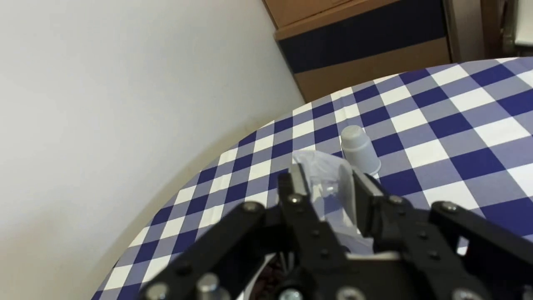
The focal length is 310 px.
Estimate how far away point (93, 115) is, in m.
0.572
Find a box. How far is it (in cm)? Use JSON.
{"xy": [369, 40], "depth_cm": 109.9}
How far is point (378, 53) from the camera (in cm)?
111.8
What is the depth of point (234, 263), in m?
0.101
